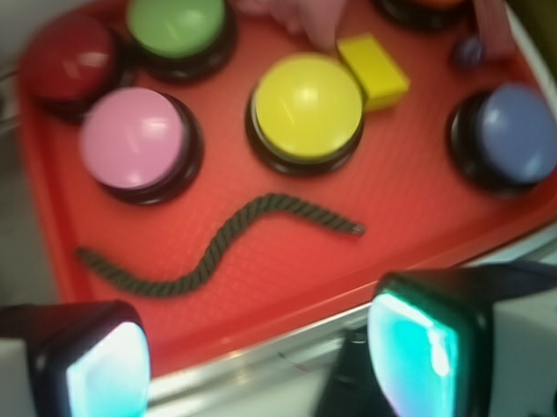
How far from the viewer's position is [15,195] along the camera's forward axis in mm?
232

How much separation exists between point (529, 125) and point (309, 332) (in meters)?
0.221

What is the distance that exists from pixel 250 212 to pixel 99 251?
12.0 cm

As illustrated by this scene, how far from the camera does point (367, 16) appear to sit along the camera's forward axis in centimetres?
25.2

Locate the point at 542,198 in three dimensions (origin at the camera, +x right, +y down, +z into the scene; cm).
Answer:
(21.4, -0.9, 23.3)

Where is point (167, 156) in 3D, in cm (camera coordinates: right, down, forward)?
(-7.5, -3.6, 20.0)

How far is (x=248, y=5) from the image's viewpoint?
9.66 inches

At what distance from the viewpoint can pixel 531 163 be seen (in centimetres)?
20.9

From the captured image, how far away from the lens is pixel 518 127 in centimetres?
21.2

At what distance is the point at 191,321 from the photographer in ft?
0.694

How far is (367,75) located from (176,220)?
0.593 feet

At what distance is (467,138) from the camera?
8.74 inches

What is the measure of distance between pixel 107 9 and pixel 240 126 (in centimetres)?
16.4

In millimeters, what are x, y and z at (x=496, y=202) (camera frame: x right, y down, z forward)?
(171, -5, 231)

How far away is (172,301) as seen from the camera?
21.2cm

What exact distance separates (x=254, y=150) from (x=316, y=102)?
0.184ft

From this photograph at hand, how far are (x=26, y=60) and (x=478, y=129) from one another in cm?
35.7

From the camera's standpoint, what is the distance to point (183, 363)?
0.198 m
